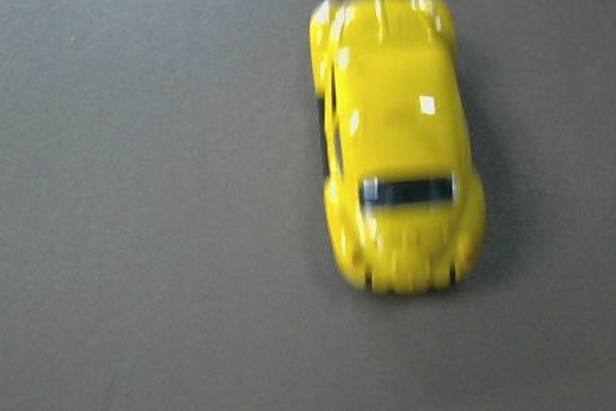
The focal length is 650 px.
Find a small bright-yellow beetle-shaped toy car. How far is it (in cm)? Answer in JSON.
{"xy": [404, 189], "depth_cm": 18.4}
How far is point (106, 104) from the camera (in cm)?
22.6
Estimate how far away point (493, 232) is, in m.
0.203
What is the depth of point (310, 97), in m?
0.224
